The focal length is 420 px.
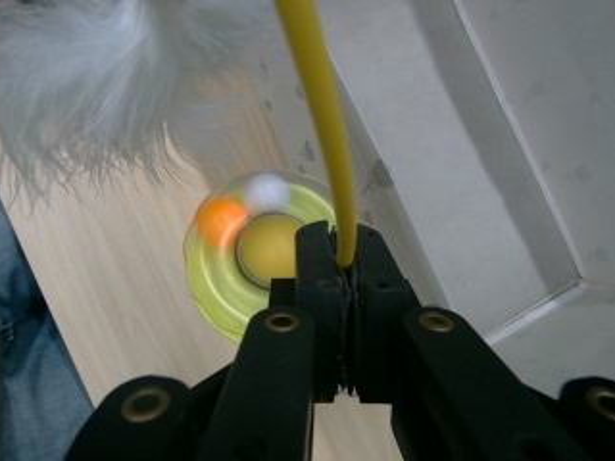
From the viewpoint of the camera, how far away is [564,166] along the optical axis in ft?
1.536

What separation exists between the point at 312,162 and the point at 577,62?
284 millimetres

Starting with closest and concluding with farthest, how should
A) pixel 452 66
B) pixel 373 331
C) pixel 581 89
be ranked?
1. pixel 373 331
2. pixel 581 89
3. pixel 452 66

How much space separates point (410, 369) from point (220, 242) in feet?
0.369

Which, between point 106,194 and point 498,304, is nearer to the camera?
point 106,194

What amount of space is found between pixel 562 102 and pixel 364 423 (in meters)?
0.392

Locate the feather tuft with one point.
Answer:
(83, 77)

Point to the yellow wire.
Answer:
(327,123)

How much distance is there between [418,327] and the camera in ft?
0.242

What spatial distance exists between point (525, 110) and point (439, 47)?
123 millimetres

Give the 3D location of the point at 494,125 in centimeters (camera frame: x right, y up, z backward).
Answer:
(21.9, 12.3, -49.4)

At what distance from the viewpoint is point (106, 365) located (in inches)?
15.16

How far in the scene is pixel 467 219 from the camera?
474 millimetres

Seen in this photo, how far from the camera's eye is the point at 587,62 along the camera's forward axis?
40.2 cm

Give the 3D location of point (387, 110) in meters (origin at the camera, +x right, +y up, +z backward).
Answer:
(0.089, 0.134, -0.468)

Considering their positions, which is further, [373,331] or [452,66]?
[452,66]

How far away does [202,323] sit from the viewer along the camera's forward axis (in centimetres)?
40.7

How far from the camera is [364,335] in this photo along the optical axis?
0.083 meters

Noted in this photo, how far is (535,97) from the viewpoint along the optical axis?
0.467 metres
